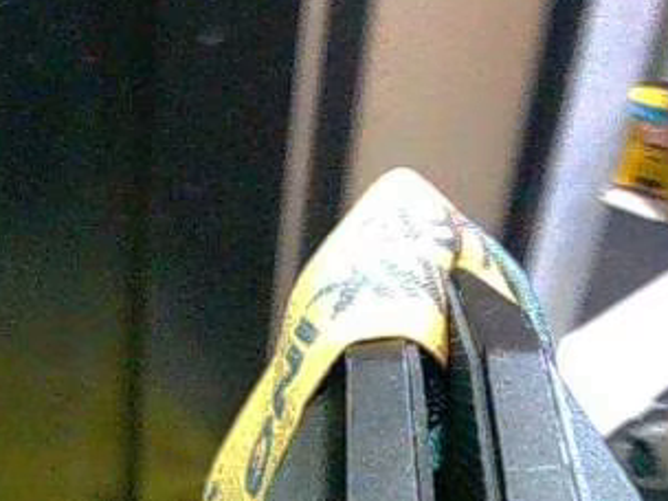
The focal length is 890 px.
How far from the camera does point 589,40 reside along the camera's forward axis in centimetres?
108.4

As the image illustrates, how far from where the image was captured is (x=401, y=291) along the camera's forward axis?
0.295 feet

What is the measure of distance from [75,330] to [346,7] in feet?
1.756

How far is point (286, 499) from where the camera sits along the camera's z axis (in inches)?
2.85

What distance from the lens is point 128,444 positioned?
446mm

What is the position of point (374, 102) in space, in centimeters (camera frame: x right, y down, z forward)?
(4.2, -15.3, 91.4)

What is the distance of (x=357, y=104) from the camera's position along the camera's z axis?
89.9cm

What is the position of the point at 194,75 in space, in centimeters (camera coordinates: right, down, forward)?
(-6.1, -7.6, 38.2)

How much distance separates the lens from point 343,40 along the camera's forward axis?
0.853 meters

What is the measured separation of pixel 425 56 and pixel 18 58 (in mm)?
665

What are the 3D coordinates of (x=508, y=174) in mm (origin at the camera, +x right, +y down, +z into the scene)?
(218, -95, 1112)

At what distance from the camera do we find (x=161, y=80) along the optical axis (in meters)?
0.370

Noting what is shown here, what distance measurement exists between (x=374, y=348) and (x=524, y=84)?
1.022 meters

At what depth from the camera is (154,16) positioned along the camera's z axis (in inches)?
13.93

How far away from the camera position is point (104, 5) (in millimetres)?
335
